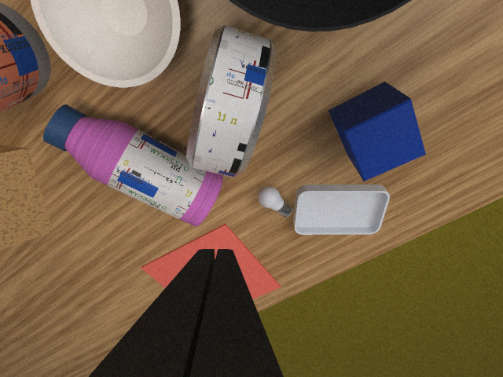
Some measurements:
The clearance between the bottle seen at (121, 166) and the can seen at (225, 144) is 0.6 in.
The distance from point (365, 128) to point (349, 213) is 4.4 in.
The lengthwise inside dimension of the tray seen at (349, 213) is 3.1 in.
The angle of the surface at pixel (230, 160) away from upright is 67 degrees.
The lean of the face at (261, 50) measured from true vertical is 25 degrees.
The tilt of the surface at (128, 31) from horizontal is 2 degrees.
